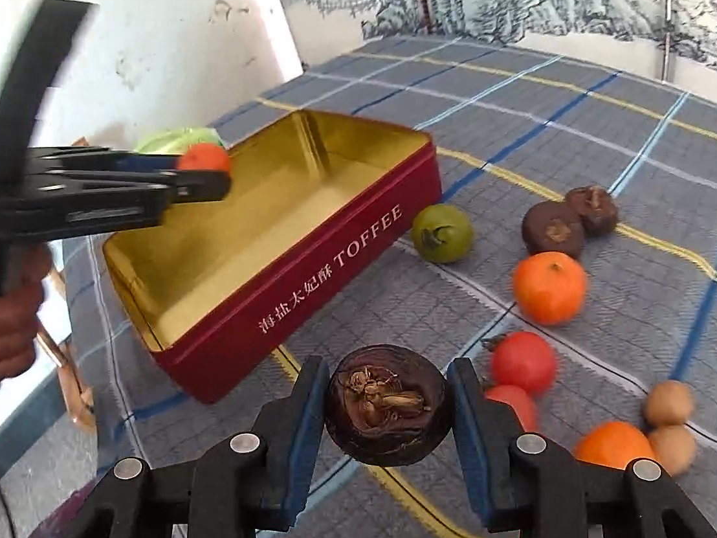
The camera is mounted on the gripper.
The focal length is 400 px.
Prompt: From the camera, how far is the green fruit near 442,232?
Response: 234 mm

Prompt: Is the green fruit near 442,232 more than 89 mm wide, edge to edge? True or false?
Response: False

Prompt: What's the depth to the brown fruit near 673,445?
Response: 123 mm

